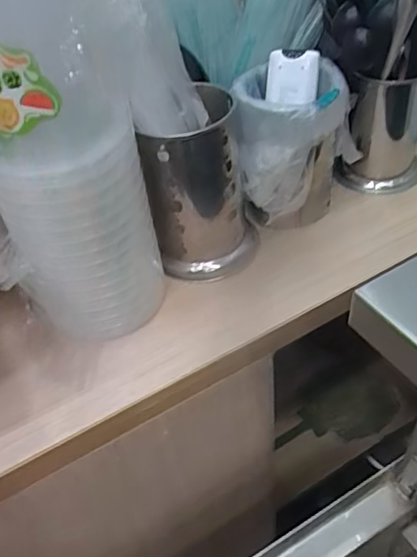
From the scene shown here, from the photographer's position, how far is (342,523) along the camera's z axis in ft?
1.67

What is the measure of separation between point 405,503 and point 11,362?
39.2 centimetres

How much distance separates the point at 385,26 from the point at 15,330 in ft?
1.55

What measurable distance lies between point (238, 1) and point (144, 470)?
1.758 ft

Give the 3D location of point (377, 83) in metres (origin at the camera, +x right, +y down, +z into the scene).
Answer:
(0.184, -0.212, 0.618)

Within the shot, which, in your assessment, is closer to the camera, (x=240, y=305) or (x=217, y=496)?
(x=240, y=305)

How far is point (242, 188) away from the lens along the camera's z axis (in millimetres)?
605

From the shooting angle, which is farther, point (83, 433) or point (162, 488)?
point (162, 488)

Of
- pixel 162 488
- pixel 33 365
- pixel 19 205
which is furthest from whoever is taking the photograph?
pixel 162 488

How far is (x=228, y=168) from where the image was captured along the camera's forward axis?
536 millimetres

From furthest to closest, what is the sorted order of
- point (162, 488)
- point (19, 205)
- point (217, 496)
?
point (217, 496) → point (162, 488) → point (19, 205)

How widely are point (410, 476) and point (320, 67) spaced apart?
41.7 centimetres

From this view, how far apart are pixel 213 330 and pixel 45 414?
17.1 centimetres

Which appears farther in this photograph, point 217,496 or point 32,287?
point 217,496

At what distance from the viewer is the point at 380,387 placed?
37.89 inches

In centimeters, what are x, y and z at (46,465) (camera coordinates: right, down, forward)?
(-13.6, 15.7, 46.5)

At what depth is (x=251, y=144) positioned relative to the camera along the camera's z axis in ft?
1.91

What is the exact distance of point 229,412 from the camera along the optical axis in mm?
577

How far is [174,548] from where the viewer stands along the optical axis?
2.167 ft

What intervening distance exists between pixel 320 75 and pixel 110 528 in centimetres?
52.2

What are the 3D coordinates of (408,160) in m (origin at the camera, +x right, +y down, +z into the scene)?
(0.249, -0.147, 0.706)

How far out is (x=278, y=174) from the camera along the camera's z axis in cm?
57.9

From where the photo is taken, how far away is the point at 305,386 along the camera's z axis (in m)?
1.02
